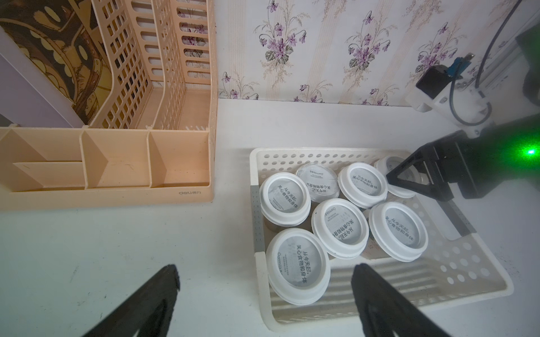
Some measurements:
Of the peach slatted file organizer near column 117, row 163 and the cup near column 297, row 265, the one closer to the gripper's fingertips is the cup.
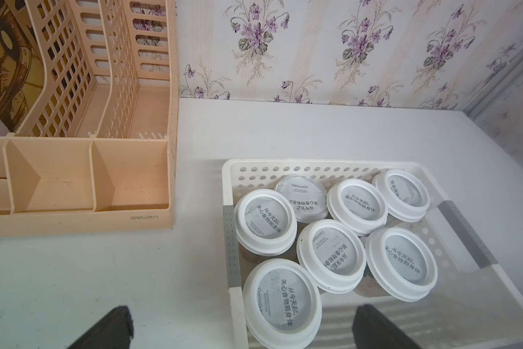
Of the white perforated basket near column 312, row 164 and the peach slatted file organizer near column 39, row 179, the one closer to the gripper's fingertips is the white perforated basket.
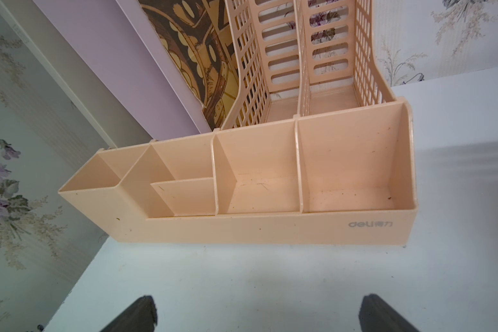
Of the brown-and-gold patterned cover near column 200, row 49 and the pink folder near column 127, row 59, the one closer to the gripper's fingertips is the pink folder.
